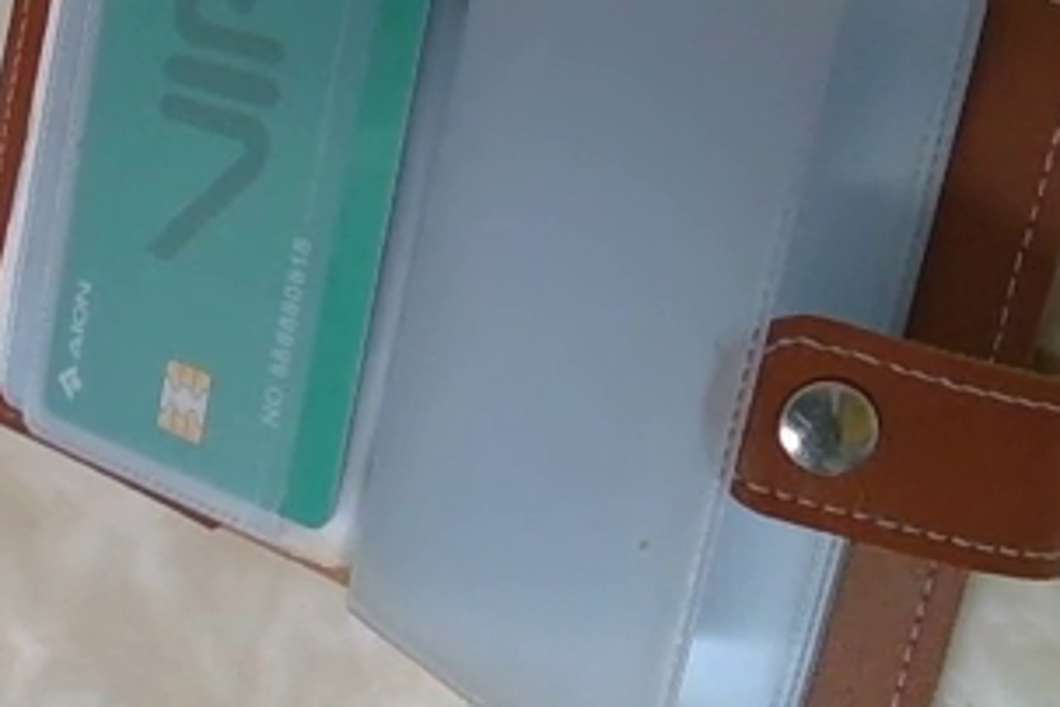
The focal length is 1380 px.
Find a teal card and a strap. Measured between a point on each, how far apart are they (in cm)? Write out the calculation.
Teal card: pixel (260, 33), depth ≈ 19.1 cm
Strap: pixel (904, 446), depth ≈ 13.8 cm
Offset in the image plane ≈ 8.5 cm
Depth offset = 19.1 - 13.8 = 5.3 cm
Straight-line distance = √(offset in the image plane² + depth offset²) = √(8.5² + 5.3²) = 10.0 cm
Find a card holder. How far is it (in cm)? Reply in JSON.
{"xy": [554, 481], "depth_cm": 16.7}
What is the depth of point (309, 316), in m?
0.19
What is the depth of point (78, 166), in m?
0.21
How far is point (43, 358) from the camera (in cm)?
21.4
